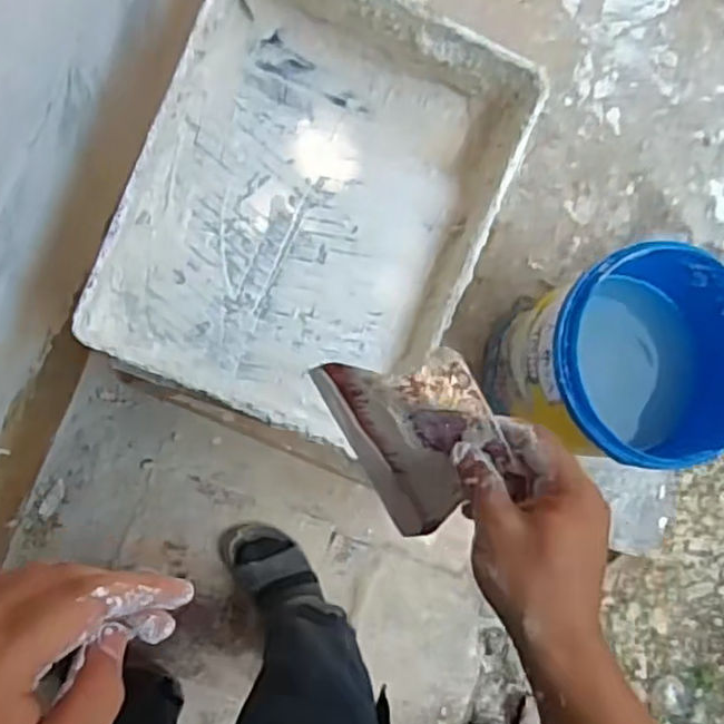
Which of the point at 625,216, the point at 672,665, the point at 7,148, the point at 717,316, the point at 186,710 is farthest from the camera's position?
the point at 672,665

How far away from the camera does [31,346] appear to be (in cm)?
76.7

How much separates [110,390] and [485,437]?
0.828m

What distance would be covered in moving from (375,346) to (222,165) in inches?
7.86

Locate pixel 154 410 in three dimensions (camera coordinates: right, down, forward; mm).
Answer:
(-318, 75, 1105)

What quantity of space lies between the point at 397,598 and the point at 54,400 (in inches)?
23.90

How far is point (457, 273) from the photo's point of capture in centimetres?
64.7

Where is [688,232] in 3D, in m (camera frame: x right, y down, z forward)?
(0.309, -0.121, 0.780)

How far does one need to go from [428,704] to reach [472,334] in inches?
28.94

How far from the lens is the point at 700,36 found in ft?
2.676

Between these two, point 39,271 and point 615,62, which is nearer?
point 39,271

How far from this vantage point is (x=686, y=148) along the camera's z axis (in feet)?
2.597

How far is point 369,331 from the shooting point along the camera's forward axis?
65.1cm

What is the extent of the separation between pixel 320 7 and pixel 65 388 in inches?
23.63

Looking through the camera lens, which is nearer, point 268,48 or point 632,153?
point 268,48

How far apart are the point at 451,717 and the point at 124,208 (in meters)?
0.979

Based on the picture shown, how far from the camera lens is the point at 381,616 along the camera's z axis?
1.169 m

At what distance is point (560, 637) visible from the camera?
0.353 meters

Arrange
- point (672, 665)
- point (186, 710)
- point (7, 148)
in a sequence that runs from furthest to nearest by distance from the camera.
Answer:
1. point (672, 665)
2. point (186, 710)
3. point (7, 148)

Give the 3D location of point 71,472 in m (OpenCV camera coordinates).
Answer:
(-0.439, 0.168, 1.073)

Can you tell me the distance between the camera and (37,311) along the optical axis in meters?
0.733

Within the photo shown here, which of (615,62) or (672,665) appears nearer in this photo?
(615,62)

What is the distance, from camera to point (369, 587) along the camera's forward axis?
1.175 meters
